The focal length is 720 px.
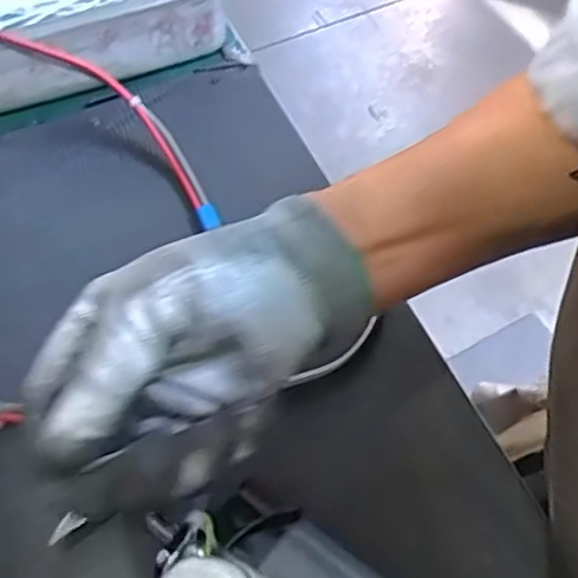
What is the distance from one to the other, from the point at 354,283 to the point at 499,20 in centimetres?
153.4

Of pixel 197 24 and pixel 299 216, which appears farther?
pixel 197 24

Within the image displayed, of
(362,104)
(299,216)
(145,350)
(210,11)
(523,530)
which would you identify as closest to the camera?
(145,350)

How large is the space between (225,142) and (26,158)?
0.13m

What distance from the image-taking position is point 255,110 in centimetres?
49.8

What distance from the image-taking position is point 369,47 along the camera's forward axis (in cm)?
160.7

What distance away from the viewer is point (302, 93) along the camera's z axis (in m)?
1.52

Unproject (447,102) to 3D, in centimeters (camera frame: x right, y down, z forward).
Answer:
(33.8, -39.9, 150.2)

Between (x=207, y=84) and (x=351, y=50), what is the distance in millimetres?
1189

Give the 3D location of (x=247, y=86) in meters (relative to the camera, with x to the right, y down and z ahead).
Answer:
(-0.029, -0.143, 0.504)

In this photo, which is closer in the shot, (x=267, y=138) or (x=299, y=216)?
(x=299, y=216)

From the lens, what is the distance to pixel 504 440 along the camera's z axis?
17.76 inches

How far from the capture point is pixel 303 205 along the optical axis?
298mm

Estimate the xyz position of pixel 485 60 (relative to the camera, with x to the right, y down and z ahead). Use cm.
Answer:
(43.9, -50.9, 155.9)

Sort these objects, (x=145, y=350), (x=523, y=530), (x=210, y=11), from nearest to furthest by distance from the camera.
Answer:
(x=145, y=350) → (x=523, y=530) → (x=210, y=11)

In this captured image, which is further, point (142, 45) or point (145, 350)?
point (142, 45)

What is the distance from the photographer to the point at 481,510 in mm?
332

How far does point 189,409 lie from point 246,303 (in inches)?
1.96

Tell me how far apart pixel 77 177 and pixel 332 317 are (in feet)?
0.82

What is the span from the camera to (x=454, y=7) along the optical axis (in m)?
1.66

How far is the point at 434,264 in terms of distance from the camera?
0.32m

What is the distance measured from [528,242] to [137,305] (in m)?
0.19

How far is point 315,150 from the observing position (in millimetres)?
1442
